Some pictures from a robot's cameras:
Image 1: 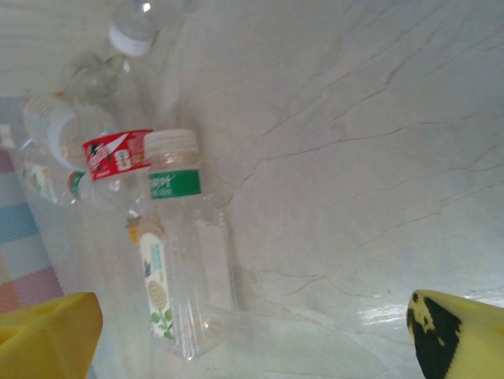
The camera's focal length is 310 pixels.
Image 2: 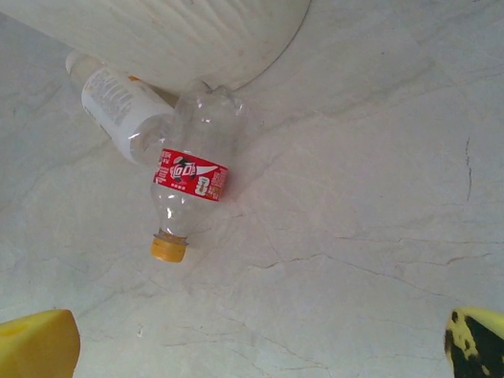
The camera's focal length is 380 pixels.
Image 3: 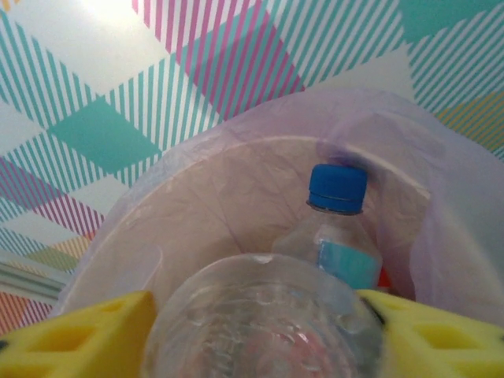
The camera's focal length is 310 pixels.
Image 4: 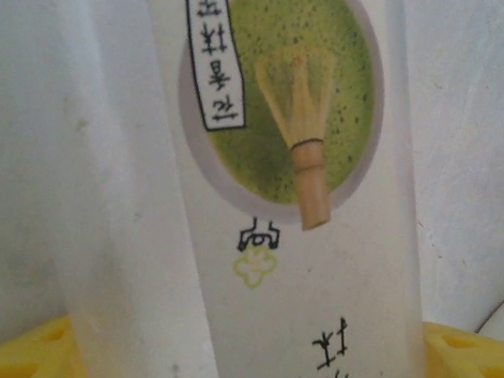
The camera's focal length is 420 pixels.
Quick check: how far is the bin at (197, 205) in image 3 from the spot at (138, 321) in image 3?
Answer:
The 3D distance between the bin at (197, 205) in image 3 and the spot at (138, 321) in image 3 comes to 17.2 centimetres.
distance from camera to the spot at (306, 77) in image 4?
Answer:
The spot at (306, 77) in image 4 is at a depth of 6.1 centimetres.
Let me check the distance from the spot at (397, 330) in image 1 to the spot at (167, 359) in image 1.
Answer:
Measured point to point, the spot at (397, 330) in image 1 and the spot at (167, 359) in image 1 are 32.2 centimetres apart.
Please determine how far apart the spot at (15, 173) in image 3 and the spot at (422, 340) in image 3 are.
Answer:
The Euclidean distance from the spot at (15, 173) in image 3 to the spot at (422, 340) in image 3 measures 46.7 centimetres.
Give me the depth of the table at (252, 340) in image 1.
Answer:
The z-distance from the camera to the table at (252, 340) in image 1 is 26.3 centimetres.
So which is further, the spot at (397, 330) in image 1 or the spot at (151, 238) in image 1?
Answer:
Between the spot at (397, 330) in image 1 and the spot at (151, 238) in image 1, the greater distance from the camera belongs to the spot at (151, 238) in image 1.
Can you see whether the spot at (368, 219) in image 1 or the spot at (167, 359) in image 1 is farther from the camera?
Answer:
For the spot at (368, 219) in image 1 versus the spot at (167, 359) in image 1, the deeper object is the spot at (167, 359) in image 1.
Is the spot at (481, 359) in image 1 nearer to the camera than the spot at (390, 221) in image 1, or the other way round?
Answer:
Between the spot at (481, 359) in image 1 and the spot at (390, 221) in image 1, the nearer to the camera turns out to be the spot at (481, 359) in image 1.
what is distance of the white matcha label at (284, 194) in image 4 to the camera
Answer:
The distance between the lens and the white matcha label at (284, 194) in image 4 is 6.2 centimetres.
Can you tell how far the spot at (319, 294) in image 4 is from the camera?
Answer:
Along the camera's viewing axis, the spot at (319, 294) in image 4 is 6.5 centimetres out.
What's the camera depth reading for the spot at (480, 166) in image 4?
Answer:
Looking through the camera, the spot at (480, 166) in image 4 is about 19.4 centimetres away.
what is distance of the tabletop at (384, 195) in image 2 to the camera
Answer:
The camera is separated from the tabletop at (384, 195) in image 2 by 28.8 centimetres.
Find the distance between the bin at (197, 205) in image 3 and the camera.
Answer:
Measured from the camera, the bin at (197, 205) in image 3 is 25.4 centimetres away.
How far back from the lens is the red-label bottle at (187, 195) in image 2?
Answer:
By my estimate, the red-label bottle at (187, 195) in image 2 is 31.5 centimetres from the camera.
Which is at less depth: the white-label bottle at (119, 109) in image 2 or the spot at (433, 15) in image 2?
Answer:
Comparing the white-label bottle at (119, 109) in image 2 with the spot at (433, 15) in image 2, the nearer to the camera is the spot at (433, 15) in image 2.
